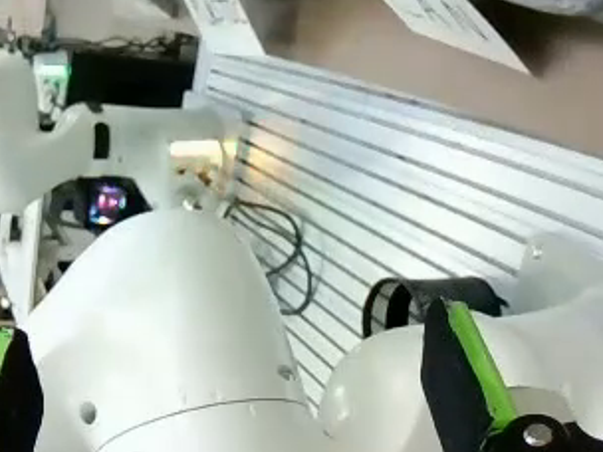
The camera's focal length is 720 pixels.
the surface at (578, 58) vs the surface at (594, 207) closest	the surface at (578, 58)
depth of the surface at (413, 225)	76.0cm
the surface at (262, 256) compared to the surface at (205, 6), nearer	the surface at (205, 6)
